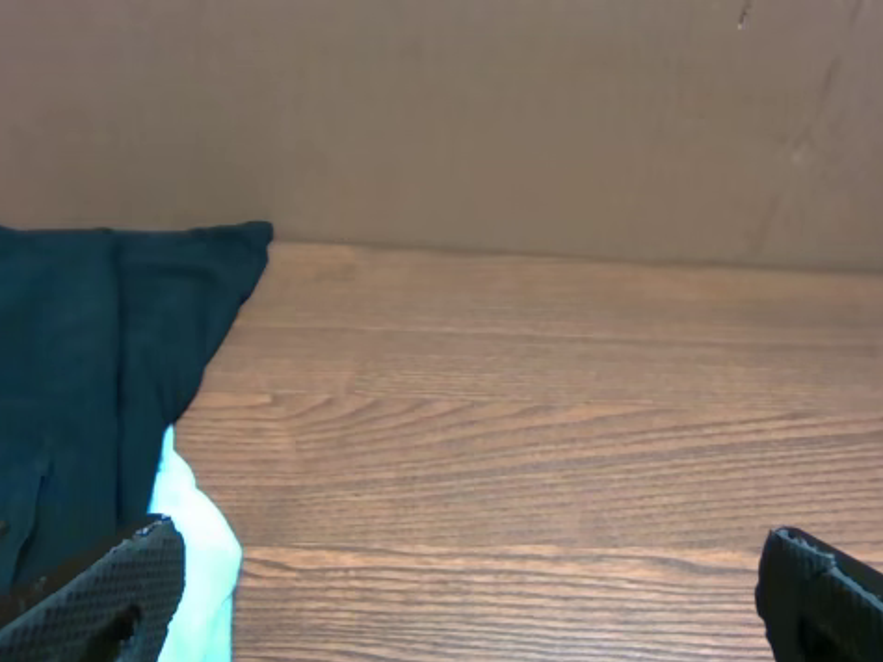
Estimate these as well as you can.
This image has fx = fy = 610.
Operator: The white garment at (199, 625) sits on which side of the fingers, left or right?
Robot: Going by the photo, left.
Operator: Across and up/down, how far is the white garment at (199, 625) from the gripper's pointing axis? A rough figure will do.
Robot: It's 11cm to the left and 14cm down in the gripper's frame.
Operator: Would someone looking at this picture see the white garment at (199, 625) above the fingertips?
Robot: No.
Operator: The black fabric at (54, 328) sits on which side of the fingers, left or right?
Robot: Going by the photo, left.
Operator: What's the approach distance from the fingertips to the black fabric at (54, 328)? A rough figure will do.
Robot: The black fabric at (54, 328): 28cm.
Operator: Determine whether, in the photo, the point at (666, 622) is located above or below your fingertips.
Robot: The point at (666, 622) appears below the fingertips in the photo.
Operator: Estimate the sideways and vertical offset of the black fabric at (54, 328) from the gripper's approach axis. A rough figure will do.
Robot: To line the gripper up with the black fabric at (54, 328) in its own frame, it should move 28cm to the left and 10cm down.
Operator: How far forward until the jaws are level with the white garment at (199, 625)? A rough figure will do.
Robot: 10cm along the approach axis.
